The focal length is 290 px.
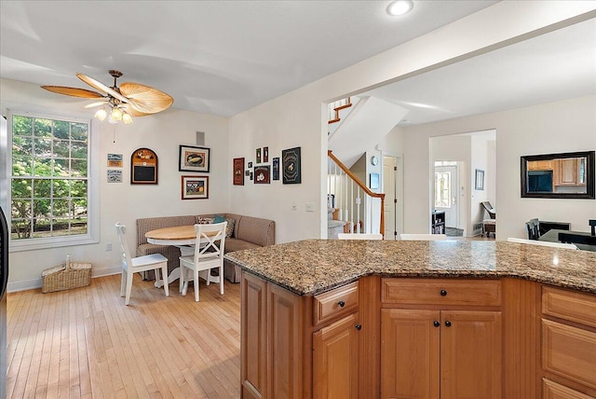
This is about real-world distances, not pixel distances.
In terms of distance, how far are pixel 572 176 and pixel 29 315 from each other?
7.35m

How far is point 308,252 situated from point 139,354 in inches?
67.0

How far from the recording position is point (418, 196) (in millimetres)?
6238

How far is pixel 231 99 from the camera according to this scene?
445cm

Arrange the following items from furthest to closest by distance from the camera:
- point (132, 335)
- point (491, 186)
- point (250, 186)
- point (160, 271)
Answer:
1. point (491, 186)
2. point (250, 186)
3. point (160, 271)
4. point (132, 335)

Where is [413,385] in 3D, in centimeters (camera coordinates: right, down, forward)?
(62, 99, 154)

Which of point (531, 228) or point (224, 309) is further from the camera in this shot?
point (531, 228)

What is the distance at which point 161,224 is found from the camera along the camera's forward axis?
15.8 feet

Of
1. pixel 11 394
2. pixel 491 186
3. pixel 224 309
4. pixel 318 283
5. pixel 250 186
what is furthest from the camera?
pixel 491 186

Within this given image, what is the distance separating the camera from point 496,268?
4.93 feet

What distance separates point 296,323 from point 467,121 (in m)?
5.65

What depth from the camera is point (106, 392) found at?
191 cm

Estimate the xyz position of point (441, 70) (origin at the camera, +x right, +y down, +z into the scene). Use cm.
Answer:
(167, -150, 332)

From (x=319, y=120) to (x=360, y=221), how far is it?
2158mm

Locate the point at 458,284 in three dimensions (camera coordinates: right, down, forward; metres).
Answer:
(0.84, 0.45, 1.51)

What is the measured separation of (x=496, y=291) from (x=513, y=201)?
441cm

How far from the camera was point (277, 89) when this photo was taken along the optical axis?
4.00m

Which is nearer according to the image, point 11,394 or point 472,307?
point 472,307

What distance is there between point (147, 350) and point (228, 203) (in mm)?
3510

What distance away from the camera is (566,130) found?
4.42 metres

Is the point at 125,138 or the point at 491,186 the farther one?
the point at 491,186

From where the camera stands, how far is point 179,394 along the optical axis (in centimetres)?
190

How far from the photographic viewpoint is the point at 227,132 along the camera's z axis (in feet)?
18.6
